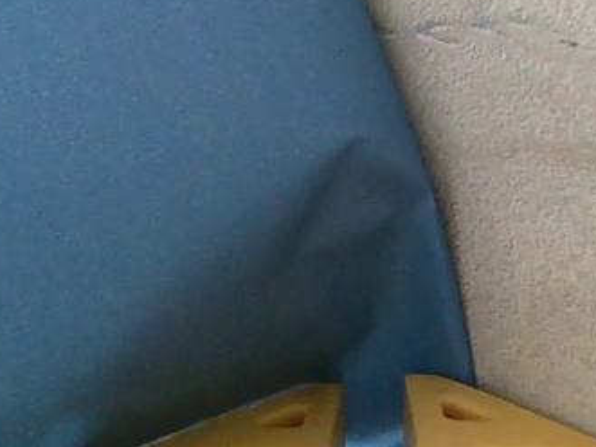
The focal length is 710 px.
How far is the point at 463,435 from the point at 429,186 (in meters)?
0.027

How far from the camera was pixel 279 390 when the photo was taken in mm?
88

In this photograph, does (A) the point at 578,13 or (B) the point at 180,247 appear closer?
(A) the point at 578,13

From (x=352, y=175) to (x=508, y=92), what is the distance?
22 millimetres

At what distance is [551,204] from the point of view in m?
0.066

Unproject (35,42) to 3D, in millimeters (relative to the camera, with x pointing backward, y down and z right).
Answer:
(-74, -19, -27)

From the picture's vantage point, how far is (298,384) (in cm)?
8.9

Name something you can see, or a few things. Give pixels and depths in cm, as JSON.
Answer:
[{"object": "paper", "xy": [71, 89], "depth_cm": 7.4}]

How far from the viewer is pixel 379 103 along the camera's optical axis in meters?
0.080

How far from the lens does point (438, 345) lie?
0.088 m

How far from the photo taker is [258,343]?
83 mm

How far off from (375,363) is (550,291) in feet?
0.091

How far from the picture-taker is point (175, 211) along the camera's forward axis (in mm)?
76

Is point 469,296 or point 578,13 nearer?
point 578,13

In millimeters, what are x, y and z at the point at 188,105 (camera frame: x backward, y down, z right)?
(-77, -13, -12)

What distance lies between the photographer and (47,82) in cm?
7.3

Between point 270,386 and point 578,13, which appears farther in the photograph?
point 270,386
